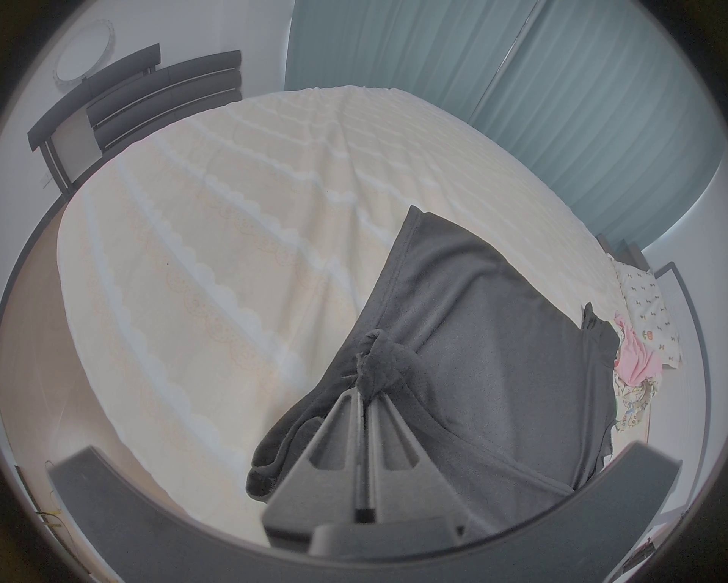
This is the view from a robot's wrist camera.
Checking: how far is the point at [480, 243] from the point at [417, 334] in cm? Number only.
14.9
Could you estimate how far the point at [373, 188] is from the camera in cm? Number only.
23.4
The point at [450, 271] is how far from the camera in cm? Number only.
19.1
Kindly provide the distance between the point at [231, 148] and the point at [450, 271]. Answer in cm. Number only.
34.3
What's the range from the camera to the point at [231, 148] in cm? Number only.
21.8
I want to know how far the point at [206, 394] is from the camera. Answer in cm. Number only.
10.2
